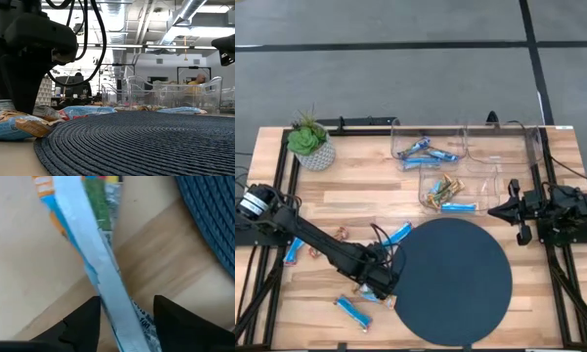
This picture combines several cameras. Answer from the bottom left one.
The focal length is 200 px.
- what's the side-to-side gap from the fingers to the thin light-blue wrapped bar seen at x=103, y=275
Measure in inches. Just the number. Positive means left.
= 0.5
